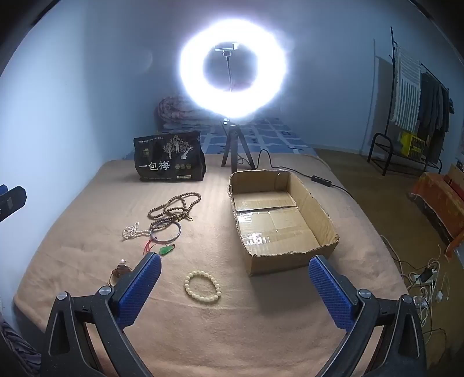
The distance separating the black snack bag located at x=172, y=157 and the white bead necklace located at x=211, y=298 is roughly 17.1 inches.
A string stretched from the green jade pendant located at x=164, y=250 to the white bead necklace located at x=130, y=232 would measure 4.6 inches.
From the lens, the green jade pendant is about 13.0 inches away.
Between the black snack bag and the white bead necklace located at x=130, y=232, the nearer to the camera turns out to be the white bead necklace.
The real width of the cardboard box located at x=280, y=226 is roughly 7.4 inches.
